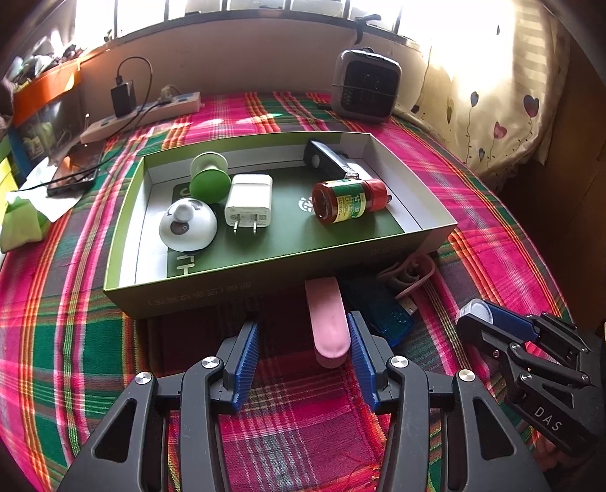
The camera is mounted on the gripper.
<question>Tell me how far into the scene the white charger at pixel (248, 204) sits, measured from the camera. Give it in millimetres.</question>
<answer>154mm</answer>
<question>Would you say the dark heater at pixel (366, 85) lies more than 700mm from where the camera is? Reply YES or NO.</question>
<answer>NO</answer>
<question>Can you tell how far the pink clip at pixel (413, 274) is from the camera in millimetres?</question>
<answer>150mm</answer>
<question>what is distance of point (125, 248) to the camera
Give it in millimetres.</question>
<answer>119mm</answer>
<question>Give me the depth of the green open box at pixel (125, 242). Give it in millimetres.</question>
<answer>120mm</answer>
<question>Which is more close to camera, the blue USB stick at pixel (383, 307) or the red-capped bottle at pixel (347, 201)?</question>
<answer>the blue USB stick</answer>
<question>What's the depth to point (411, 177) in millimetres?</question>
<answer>190mm</answer>
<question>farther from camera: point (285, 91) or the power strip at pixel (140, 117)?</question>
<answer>point (285, 91)</answer>
